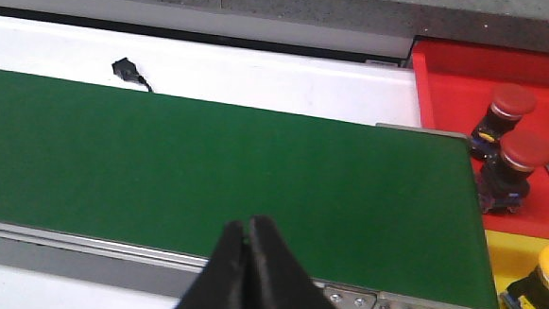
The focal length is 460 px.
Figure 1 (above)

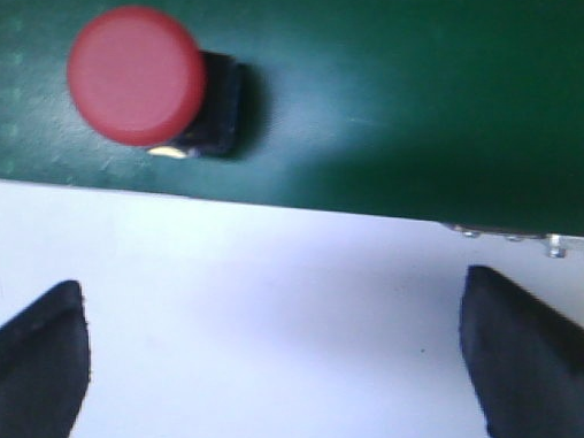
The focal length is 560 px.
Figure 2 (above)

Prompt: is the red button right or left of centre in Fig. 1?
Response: right

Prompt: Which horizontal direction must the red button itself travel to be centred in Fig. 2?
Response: right

